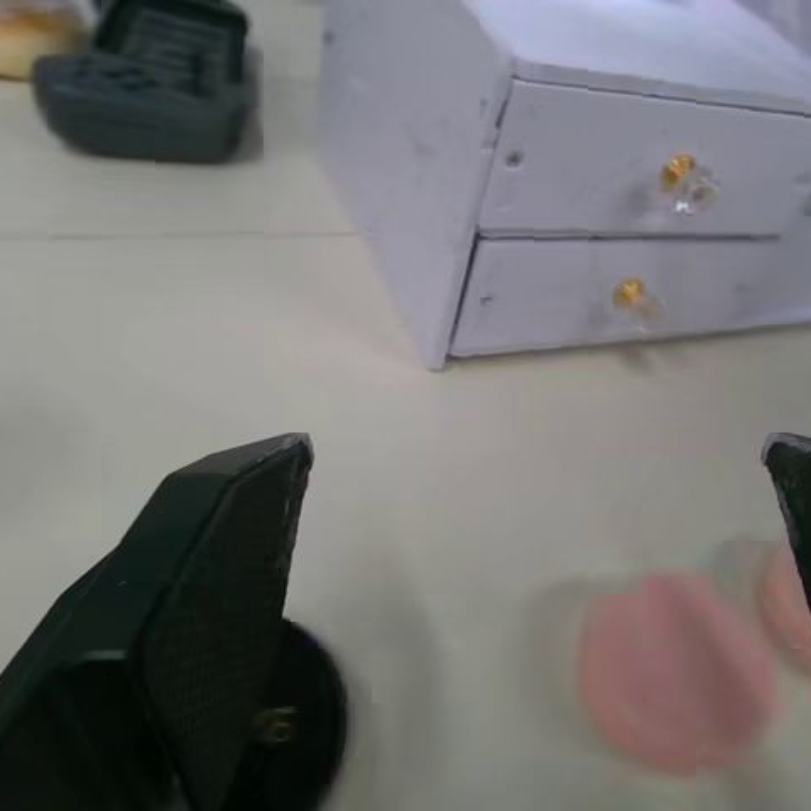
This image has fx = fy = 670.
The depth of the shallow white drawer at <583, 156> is 22cm.
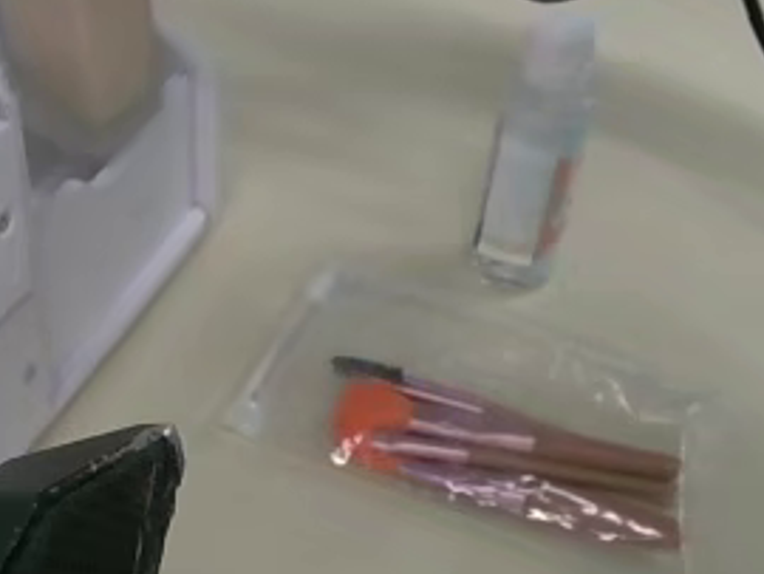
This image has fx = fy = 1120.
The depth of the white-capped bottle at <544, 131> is 38cm.
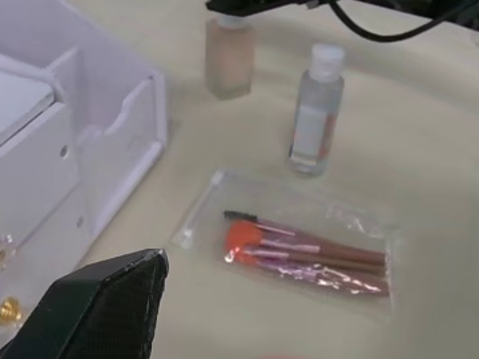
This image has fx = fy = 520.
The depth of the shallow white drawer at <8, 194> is 23cm.
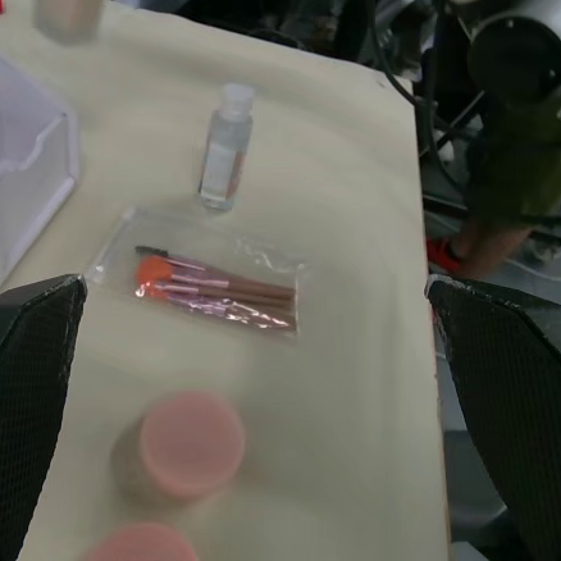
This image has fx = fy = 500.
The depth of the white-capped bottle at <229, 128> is 37cm.
